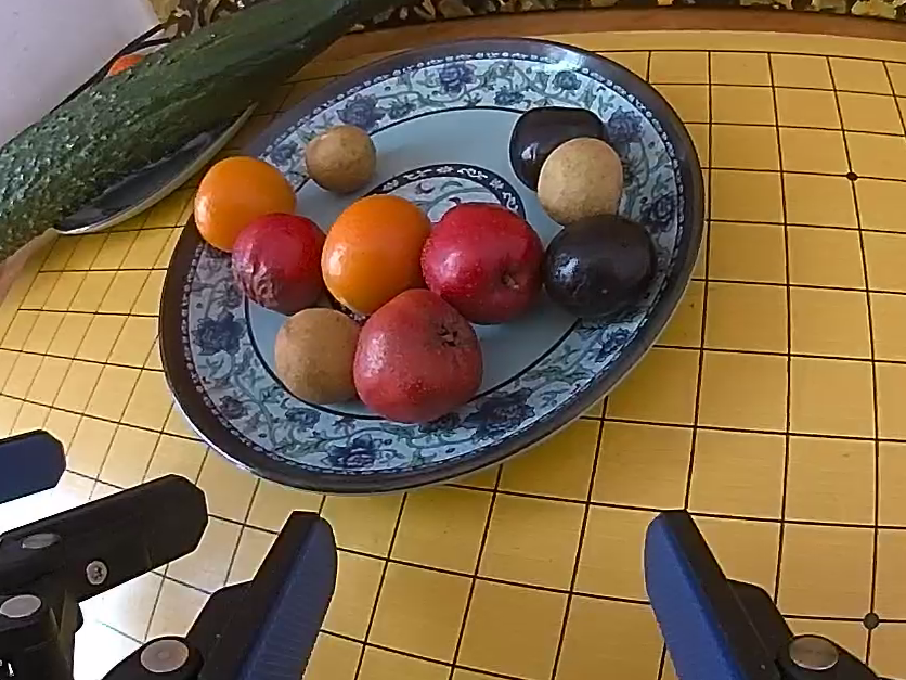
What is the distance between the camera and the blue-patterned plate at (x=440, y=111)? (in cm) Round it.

24cm

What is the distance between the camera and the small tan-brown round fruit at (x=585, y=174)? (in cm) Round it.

17cm

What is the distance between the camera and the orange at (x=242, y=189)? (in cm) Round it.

20cm

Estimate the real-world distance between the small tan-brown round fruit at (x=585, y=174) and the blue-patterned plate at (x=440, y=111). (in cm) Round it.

9cm

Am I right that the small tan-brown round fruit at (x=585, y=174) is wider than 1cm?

yes

